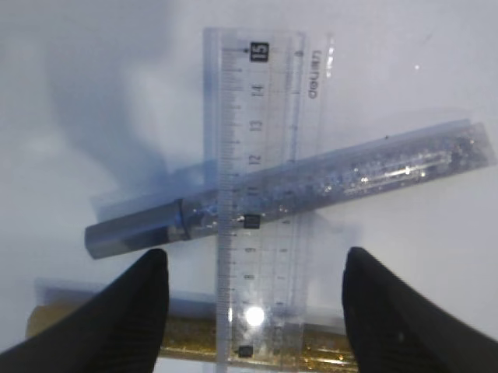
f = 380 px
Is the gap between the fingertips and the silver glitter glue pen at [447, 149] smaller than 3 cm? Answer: no
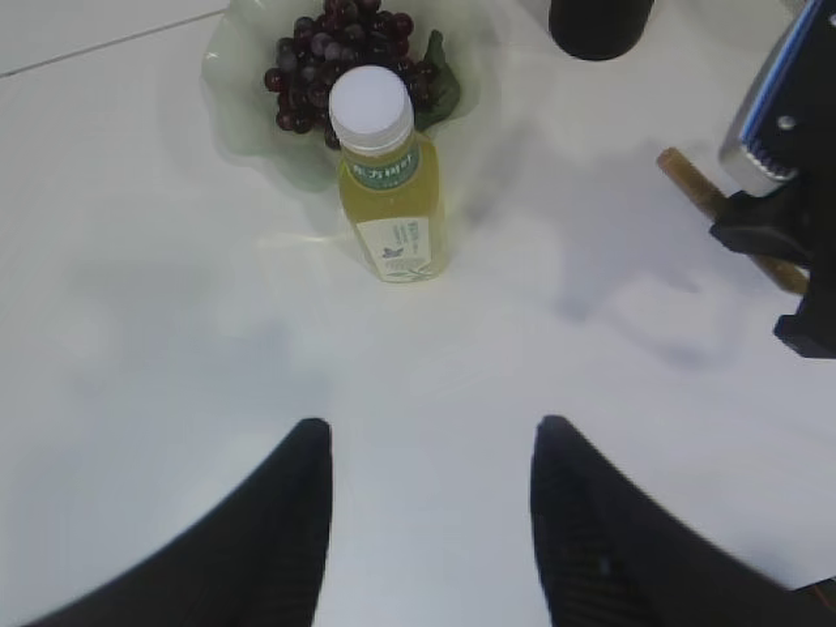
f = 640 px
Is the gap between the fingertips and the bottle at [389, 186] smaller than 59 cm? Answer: yes
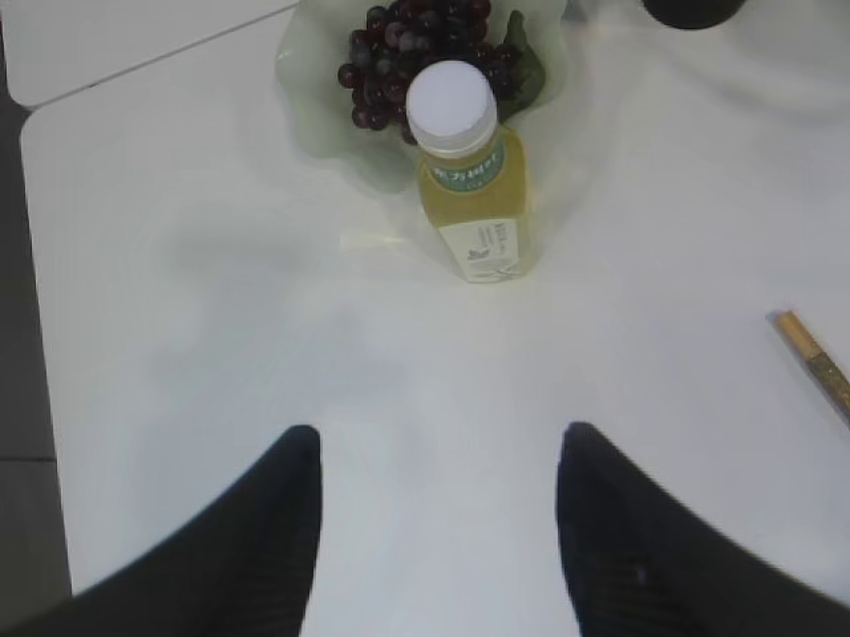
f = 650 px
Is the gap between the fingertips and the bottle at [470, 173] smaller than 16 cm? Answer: no
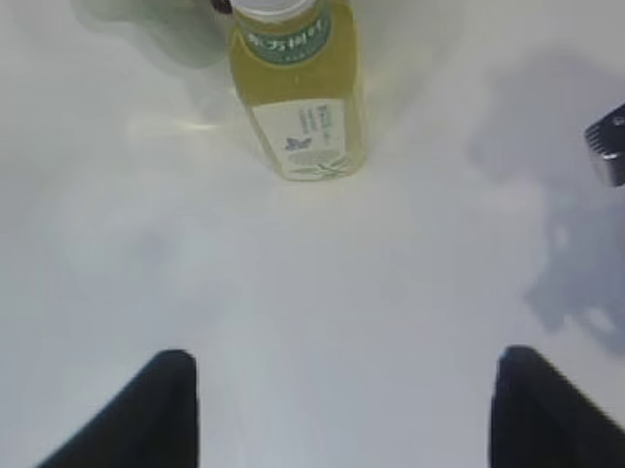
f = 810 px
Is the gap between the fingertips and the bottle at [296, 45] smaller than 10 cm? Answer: no
